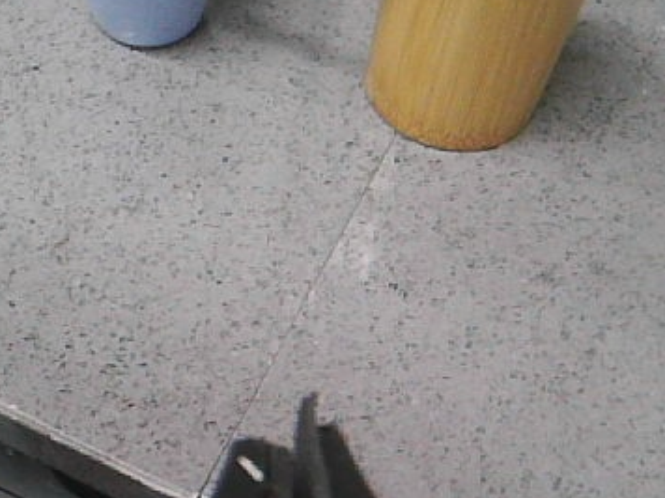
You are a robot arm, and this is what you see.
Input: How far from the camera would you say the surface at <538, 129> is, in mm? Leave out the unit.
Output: 432
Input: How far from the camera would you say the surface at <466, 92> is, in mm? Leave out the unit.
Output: 389
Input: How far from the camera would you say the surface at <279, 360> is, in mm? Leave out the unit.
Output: 351
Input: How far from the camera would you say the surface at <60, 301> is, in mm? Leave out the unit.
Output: 356
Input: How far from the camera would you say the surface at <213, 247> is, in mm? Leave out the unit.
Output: 378
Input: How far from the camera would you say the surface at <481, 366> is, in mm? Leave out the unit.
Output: 359
